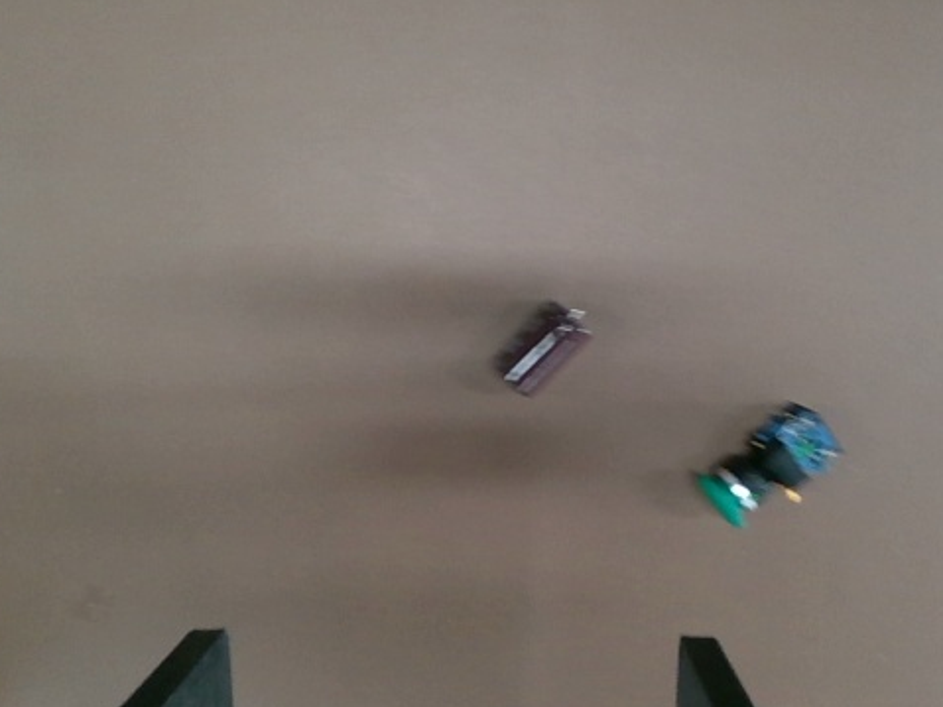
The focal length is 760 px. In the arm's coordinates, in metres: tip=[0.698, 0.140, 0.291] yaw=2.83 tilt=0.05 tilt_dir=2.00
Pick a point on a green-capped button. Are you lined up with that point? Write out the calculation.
Green-capped button: at (762, 471)
Spot straight below the gripper: (470, 398)
Error right in the picture ~ 0.171 m
Error up in the picture ~ -0.044 m
Picture right, in the arm's axes = (cos(yaw), sin(yaw)) = (cos(2.83), sin(2.83)) = (-0.952, 0.307)
Picture up, in the arm's axes = (-sin(yaw), cos(yaw)) = (-0.307, -0.952)
Move = error right * picture right + error up * picture up = 0.171 * (-0.952, 0.307) + (-0.044) * (-0.307, -0.952) = (-0.149, 0.094) m
New position = tip + move = (0.698, 0.140) + (-0.149, 0.094) = (0.549, 0.234) m
Length of the move = sqrt((-0.149)**2 + 0.094**2) = 0.176 m
Lined up (within 0.02 m)? 0.176 >= 0.02, so no
